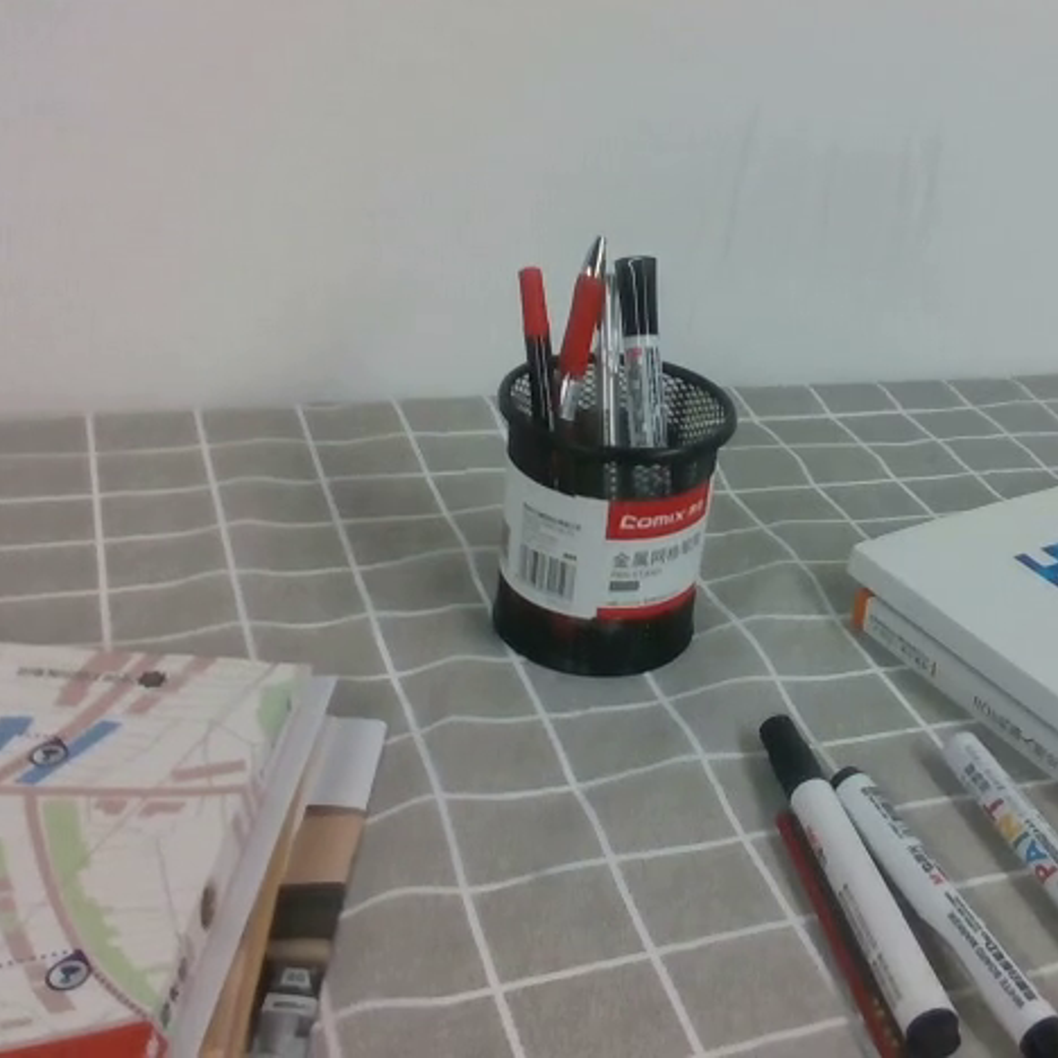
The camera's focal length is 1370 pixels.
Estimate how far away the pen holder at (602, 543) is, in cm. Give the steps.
True size ≈ 7.6 cm
Opposite edges: (504, 517), (703, 521)
Size in pixels = √((703 - 504)² + (521 - 517)²) = 199 px
Distance from the camera = focal length × true size / size in pixels = 1370 × 7.6 / 199 = 52.3 cm
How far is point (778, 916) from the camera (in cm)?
43.3
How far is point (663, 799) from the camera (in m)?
0.475
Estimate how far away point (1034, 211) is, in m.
0.819
